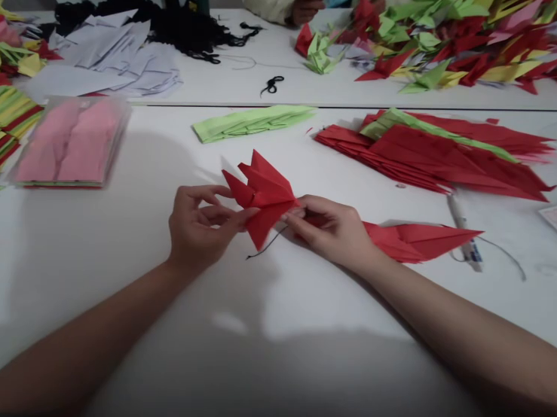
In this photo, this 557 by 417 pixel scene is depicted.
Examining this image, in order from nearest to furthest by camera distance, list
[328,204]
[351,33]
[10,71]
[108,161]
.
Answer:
[328,204]
[108,161]
[10,71]
[351,33]

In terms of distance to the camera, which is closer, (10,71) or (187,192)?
(187,192)

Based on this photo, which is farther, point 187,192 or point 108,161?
point 108,161

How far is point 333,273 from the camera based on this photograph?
0.330m

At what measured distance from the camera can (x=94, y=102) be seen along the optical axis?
0.337 m

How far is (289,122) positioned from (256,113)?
65 mm

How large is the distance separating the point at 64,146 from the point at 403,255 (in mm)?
516

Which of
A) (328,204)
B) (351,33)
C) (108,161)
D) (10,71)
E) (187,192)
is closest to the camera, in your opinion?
(187,192)

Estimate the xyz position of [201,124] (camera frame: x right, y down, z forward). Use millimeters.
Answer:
(-137, -200, 395)

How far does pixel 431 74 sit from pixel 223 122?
0.409 m

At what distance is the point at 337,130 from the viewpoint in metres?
0.445

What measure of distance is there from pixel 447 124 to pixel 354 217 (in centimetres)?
30.5

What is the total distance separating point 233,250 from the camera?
0.318 m

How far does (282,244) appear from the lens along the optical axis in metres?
0.335

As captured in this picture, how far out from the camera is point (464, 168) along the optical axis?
399 mm

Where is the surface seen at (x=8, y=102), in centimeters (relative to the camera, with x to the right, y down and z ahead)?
(-48.3, -25.4, 30.9)

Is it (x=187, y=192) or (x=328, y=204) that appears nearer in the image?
(x=187, y=192)

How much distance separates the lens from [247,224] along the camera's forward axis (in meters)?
0.238

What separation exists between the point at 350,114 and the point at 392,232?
0.306 meters

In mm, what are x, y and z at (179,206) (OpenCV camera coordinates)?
(-97, -3, 218)

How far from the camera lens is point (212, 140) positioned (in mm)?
387

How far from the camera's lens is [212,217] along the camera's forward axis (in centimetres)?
26.1

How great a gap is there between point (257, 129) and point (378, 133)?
0.616 ft
